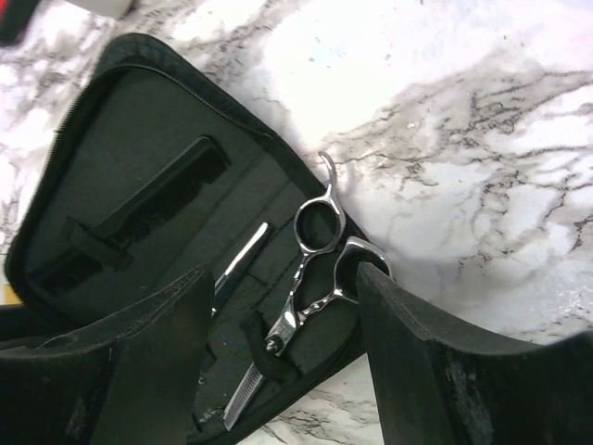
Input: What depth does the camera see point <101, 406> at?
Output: It's about 6.5 cm away.
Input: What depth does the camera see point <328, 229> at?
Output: It's about 17.0 cm away.
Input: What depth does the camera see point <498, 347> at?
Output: It's about 6.3 cm away.
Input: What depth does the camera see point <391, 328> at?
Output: It's about 9.6 cm away.
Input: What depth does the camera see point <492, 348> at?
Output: It's about 6.2 cm away.
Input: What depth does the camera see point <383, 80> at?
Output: It's about 15.8 cm away.
